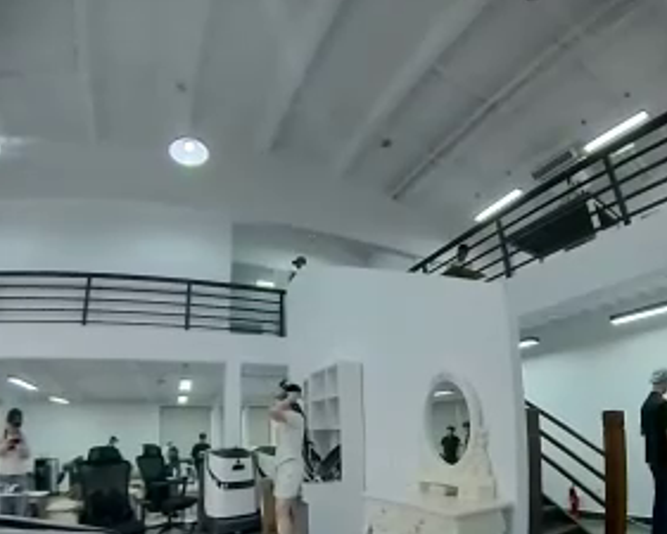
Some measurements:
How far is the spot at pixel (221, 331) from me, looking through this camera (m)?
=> 4.977
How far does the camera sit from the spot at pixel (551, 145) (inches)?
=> 246.5
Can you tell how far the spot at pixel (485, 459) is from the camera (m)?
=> 1.791
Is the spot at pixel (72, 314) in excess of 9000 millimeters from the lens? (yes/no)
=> no
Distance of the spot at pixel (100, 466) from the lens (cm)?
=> 248.9
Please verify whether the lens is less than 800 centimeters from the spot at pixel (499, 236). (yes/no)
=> yes
